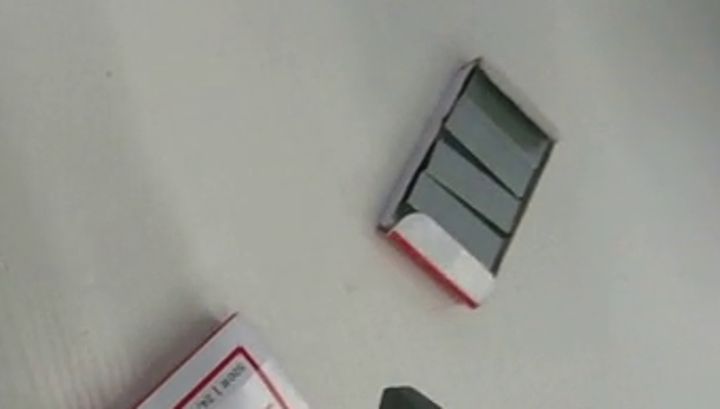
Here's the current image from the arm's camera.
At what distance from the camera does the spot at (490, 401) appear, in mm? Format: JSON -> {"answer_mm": 292}
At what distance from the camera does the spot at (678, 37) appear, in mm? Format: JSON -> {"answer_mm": 389}
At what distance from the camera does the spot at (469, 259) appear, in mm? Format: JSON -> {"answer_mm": 280}
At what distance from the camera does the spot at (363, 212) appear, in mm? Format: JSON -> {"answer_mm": 280}
